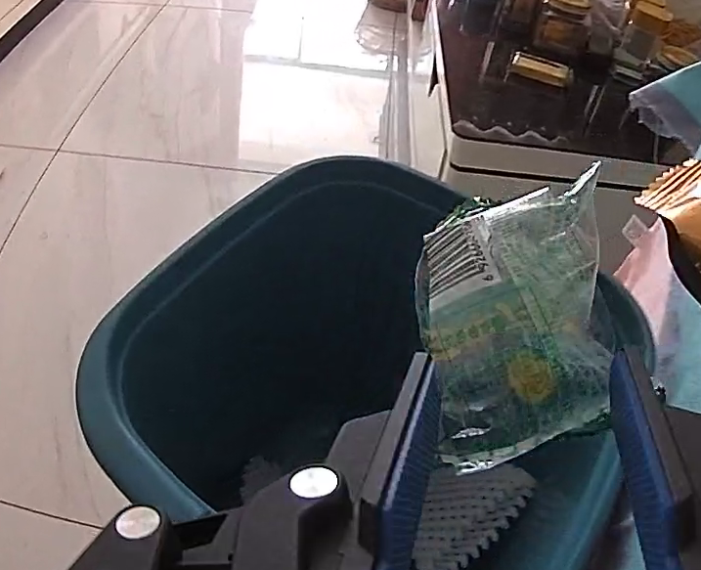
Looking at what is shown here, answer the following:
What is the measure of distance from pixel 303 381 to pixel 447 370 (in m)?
0.239

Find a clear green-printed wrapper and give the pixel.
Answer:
[512, 334]

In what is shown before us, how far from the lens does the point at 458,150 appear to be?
788mm

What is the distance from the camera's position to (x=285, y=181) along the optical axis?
282mm

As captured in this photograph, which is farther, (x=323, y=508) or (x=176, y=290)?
(x=176, y=290)

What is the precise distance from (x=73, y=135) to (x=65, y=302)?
0.530 meters

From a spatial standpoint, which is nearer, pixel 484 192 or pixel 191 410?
pixel 191 410

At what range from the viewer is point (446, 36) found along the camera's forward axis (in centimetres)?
100.9

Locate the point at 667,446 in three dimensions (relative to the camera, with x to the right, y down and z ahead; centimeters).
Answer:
(4.6, 2.6, 7.9)

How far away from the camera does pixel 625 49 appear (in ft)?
2.962

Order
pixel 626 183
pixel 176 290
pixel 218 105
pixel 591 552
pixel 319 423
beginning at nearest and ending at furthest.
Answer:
1. pixel 591 552
2. pixel 176 290
3. pixel 319 423
4. pixel 626 183
5. pixel 218 105

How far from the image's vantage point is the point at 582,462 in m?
0.227

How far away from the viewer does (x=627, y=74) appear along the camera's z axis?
0.909 meters

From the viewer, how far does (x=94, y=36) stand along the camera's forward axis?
1.670 meters

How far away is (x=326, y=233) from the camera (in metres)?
0.304

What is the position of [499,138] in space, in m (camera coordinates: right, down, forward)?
(0.200, -0.200, 0.785)

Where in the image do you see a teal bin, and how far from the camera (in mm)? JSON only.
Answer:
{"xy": [194, 364], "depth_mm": 267}

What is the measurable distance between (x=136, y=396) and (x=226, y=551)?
0.162 m

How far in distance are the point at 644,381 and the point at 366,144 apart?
4.563 feet
